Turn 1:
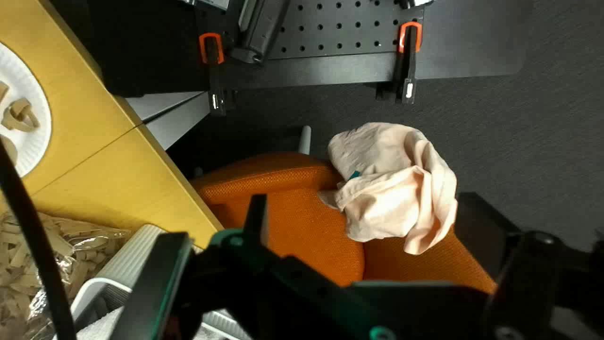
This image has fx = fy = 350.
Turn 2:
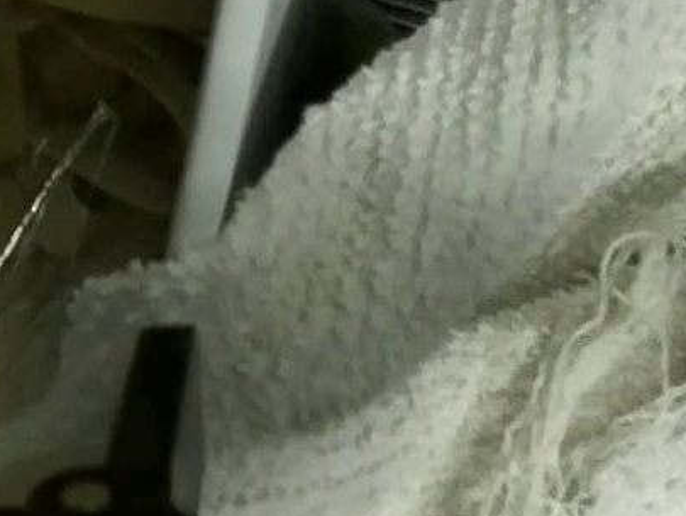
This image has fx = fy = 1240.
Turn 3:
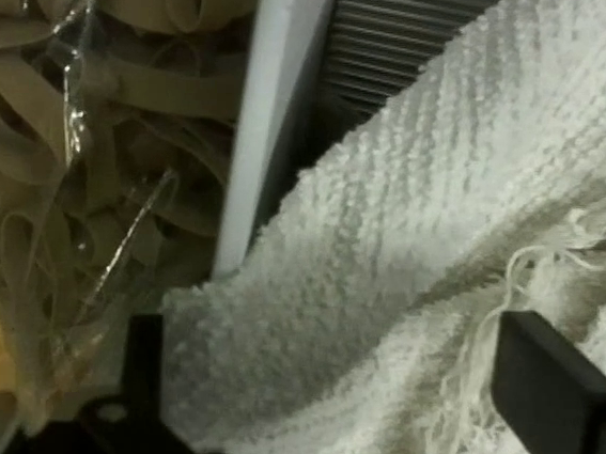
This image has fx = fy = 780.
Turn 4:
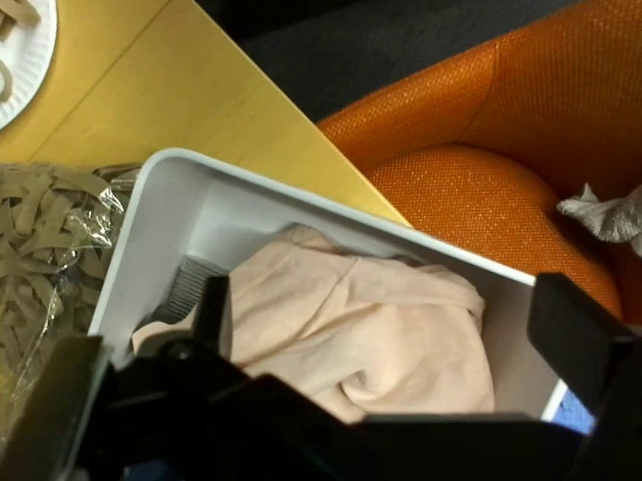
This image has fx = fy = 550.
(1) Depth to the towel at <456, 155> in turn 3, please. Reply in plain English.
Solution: Estimated at 189 mm.
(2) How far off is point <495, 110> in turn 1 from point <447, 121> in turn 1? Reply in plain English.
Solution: 186 mm
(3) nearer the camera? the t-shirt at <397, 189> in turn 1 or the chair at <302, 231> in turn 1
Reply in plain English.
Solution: The t-shirt is closer to the camera.
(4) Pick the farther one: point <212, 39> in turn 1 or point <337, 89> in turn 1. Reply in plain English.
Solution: Point <337, 89> in turn 1 is the more distant one.
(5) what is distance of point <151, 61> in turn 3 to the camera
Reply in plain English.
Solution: That's 214 mm.
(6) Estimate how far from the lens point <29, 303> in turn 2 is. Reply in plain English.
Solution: Approximately 243 mm.
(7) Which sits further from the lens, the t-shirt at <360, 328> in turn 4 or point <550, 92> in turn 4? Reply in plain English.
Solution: Point <550, 92> in turn 4.
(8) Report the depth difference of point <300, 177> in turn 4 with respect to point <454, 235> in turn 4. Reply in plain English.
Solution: Approximately -315 mm.
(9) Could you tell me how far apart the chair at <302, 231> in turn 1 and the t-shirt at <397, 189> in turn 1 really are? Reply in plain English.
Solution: Close to 469 mm.
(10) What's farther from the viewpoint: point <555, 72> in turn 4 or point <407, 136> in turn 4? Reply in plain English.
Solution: Point <407, 136> in turn 4 is the more distant one.
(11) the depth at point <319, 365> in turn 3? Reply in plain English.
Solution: Its depth is about 184 mm.
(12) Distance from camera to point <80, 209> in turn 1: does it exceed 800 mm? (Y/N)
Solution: N.
